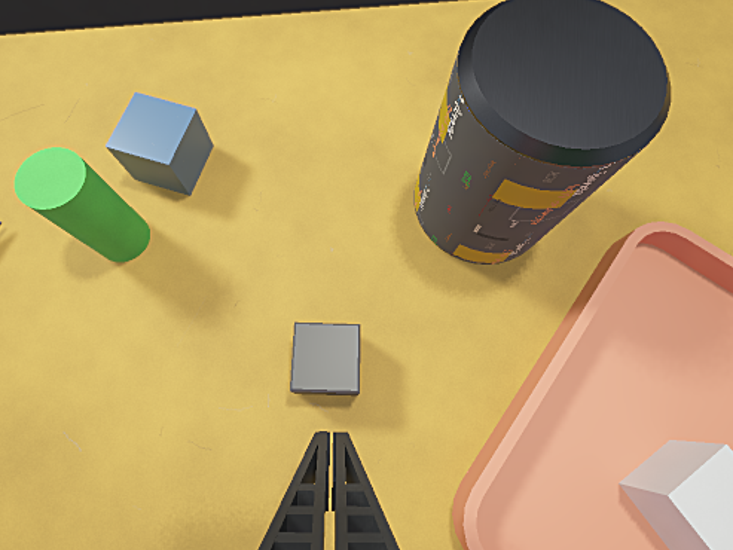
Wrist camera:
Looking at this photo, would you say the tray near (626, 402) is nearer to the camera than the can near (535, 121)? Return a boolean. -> False
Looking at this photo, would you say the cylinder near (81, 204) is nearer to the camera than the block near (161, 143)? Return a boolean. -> True
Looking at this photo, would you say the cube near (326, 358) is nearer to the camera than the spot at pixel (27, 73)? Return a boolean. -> True
